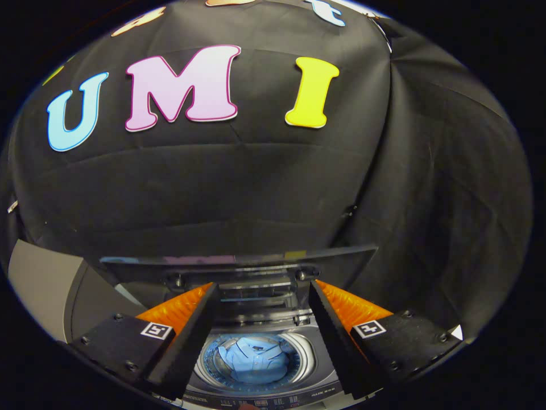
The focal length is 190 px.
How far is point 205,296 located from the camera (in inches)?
4.54

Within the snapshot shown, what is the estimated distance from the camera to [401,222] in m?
0.610

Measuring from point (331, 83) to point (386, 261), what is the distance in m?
0.828

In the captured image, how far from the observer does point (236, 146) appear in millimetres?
557

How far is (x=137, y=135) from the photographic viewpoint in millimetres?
427

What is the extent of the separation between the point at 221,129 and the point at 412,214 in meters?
0.751

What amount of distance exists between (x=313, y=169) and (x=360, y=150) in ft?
0.758

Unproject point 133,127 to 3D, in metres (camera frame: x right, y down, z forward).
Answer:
(-0.425, -0.282, 0.408)

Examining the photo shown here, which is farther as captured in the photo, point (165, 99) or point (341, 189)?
point (341, 189)

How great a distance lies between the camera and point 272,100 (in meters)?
0.492

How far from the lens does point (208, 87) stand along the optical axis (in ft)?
1.361

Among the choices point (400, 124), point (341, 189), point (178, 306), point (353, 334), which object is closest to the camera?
point (353, 334)

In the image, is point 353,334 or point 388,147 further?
point 388,147

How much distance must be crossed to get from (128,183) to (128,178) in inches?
0.78

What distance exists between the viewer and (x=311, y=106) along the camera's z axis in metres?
0.532

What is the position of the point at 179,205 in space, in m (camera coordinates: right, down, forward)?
(-0.336, 0.001, 0.612)

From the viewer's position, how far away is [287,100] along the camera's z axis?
50.3cm
